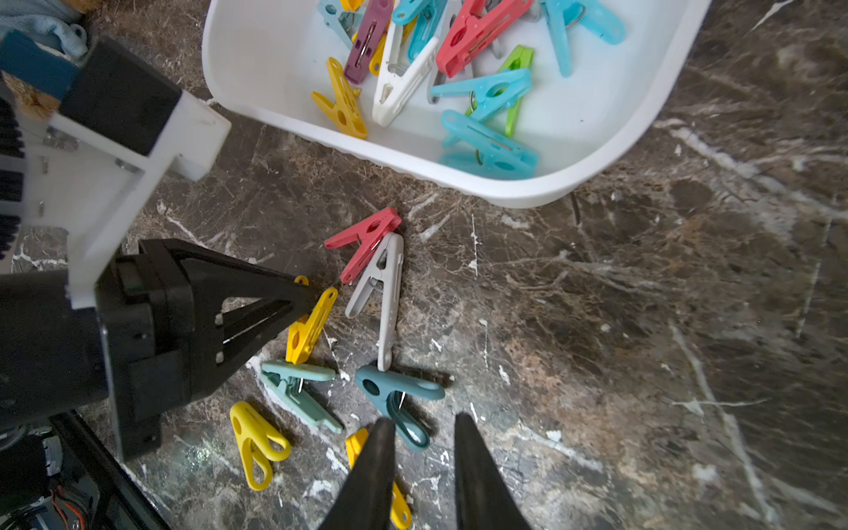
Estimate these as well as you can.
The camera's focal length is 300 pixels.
To put the storage box @ (579, 119) dead centre, is aiming the camera a bit more to the left the correct fix?
Answer:
no
Which way would a fan aimed from the marble @ (641, 322) at the yellow peg @ (308, 328) push the air, left or right as seen by the camera?
Answer:
left
From the middle of the image, which direction, left or right, should a sideways sweep go so that it reaches the border having never met the storage box @ (579, 119)?
Answer:
left
If I tell you to grab whichever is farther left in the image, which do you take, the marble @ (641, 322) or the yellow peg @ (308, 328)?
Answer:
the yellow peg
